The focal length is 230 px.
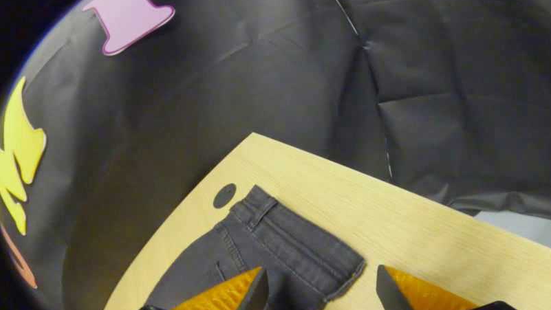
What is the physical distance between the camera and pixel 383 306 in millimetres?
90

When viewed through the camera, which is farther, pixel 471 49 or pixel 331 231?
pixel 471 49

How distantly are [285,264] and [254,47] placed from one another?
0.470 meters

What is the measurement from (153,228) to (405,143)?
2.580 ft

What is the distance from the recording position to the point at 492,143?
428 millimetres

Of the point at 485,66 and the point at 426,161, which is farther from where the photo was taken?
the point at 426,161

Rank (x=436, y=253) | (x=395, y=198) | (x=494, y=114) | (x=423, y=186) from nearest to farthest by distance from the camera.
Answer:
(x=436, y=253)
(x=395, y=198)
(x=494, y=114)
(x=423, y=186)

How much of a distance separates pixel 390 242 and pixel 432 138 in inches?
23.72

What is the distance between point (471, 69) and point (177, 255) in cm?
77.6

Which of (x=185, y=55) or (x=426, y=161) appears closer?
(x=185, y=55)

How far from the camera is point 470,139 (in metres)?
0.477

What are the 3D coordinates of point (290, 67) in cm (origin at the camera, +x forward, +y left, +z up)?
(47.0, -2.5, 22.7)

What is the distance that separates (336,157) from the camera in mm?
576

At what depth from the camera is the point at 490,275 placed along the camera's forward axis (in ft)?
0.210

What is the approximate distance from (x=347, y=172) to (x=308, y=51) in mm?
383

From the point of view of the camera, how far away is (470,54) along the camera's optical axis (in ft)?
1.043

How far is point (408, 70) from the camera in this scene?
1.544ft

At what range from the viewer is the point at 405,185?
749 mm

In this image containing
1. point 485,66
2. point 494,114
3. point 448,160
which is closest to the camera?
point 485,66

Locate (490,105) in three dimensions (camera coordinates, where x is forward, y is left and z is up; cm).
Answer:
(36.6, -55.3, 18.5)

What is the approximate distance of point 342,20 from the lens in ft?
1.481

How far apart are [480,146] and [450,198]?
0.316m

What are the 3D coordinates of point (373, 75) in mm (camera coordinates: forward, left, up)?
(539, -256, 263)
